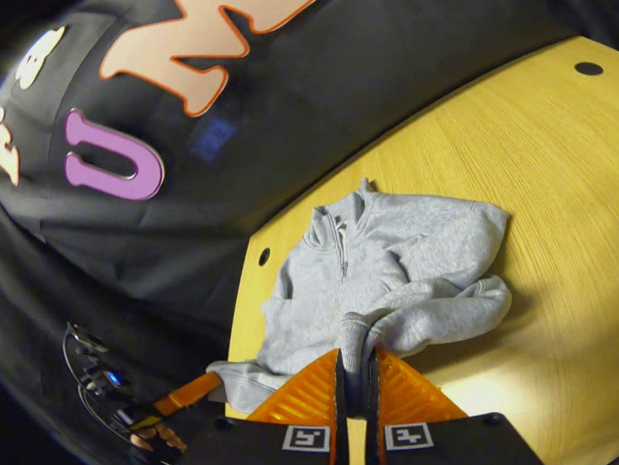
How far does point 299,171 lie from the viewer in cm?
56.9

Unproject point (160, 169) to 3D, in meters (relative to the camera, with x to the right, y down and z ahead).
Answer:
(-0.327, -0.152, 0.507)

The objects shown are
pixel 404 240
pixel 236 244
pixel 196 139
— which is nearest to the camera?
pixel 404 240

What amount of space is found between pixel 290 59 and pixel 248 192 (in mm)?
346

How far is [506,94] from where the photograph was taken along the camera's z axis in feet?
1.075

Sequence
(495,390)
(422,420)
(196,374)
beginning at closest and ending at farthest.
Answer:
(422,420)
(495,390)
(196,374)

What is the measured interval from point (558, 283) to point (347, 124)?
441 millimetres

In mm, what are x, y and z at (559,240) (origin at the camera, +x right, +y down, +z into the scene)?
(258, 8, 192)

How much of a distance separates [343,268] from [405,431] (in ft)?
1.242

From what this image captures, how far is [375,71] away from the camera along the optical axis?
1.171ft

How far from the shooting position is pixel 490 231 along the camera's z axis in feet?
0.747

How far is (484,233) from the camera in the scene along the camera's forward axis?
0.750 ft

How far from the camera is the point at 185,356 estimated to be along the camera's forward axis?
94.0cm

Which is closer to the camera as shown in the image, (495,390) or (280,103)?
(495,390)

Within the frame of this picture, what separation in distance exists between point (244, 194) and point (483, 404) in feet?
2.010

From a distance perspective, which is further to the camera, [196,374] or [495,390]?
[196,374]

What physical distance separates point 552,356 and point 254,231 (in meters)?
0.718

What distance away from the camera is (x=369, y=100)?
0.413 meters

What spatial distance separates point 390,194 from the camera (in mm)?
425

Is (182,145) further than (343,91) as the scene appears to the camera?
Yes

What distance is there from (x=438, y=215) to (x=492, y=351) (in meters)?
0.201

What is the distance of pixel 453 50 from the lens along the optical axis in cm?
30.6

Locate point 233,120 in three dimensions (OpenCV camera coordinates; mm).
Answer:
(-147, -231, 448)
